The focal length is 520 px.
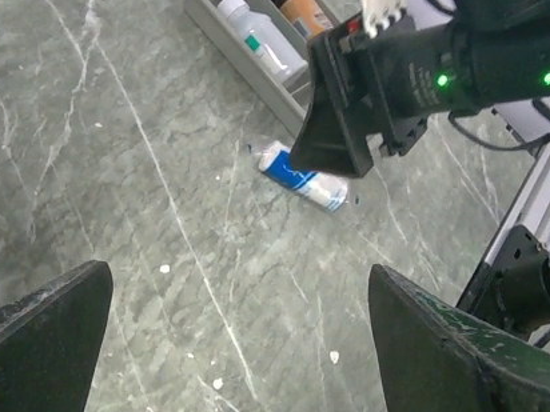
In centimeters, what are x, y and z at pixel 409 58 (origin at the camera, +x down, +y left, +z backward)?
(-9.3, -8.4, -33.1)

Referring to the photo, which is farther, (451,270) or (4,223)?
(451,270)

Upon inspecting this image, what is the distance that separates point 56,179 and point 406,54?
0.265m

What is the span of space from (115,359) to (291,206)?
20.6 centimetres

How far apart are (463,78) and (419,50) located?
0.033m

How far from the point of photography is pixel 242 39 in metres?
0.492

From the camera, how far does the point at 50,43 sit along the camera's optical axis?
43.3cm

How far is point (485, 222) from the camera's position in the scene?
1.960 feet

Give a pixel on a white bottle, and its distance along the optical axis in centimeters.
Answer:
(258, 34), 49.2 centimeters

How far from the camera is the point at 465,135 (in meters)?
0.641

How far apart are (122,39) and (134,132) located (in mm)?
97

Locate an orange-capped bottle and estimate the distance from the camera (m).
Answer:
(298, 3), 0.536 m

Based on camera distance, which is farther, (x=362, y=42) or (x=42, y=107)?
(x=42, y=107)

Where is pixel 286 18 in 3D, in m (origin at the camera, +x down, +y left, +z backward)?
(-0.192, -0.011, -0.535)

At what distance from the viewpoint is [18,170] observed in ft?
1.241

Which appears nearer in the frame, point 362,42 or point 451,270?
point 362,42

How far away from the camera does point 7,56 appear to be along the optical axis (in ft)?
1.347

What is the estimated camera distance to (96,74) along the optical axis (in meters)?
0.442

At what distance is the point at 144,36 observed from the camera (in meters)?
0.482
